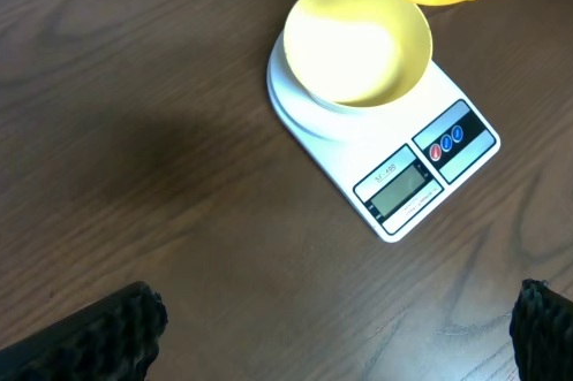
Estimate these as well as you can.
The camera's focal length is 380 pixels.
Lining up the fingers on the pale yellow bowl located at (357, 33) means moving them 15mm to the right and 37mm up.
With respect to the fingers, the white scale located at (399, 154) is located on the right.
Only counting the approach direction, the white scale is forward of the fingertip plane by 246mm.
